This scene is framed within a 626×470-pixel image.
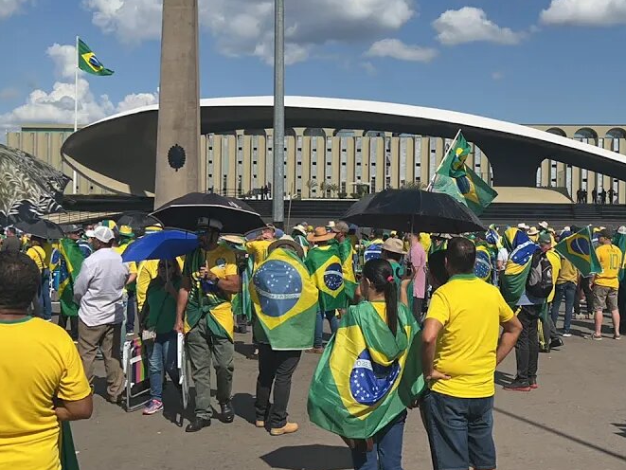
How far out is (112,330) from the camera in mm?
8780

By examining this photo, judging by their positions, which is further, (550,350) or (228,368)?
(550,350)

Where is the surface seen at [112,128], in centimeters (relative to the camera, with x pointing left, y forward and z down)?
(1313, 5449, -708)

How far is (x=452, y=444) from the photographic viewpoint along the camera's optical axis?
4.33 m

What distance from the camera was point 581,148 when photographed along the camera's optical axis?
52005 mm

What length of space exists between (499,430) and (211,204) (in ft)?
10.7

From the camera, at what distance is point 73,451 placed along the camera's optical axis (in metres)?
3.37

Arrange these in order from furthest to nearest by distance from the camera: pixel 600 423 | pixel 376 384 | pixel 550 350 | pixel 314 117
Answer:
pixel 314 117 > pixel 550 350 > pixel 600 423 > pixel 376 384

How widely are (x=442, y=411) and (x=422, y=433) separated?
2831 mm

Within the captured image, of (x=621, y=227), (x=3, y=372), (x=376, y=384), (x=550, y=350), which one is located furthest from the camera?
(x=621, y=227)

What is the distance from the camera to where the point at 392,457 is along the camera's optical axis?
14.7 feet

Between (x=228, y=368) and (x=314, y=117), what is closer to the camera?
(x=228, y=368)

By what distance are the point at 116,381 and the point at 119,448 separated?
1.74m

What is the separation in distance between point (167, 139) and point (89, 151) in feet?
113

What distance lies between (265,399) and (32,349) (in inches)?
176

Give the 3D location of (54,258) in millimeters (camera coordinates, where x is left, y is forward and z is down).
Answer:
(4051, 13263, 354)

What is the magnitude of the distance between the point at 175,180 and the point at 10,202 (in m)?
21.1

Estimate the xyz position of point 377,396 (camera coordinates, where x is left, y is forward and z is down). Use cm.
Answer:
(-35, 436, 87)

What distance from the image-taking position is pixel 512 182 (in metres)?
54.0

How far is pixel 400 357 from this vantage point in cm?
442

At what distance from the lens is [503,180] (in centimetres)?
5372

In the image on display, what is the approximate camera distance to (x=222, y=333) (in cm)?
733
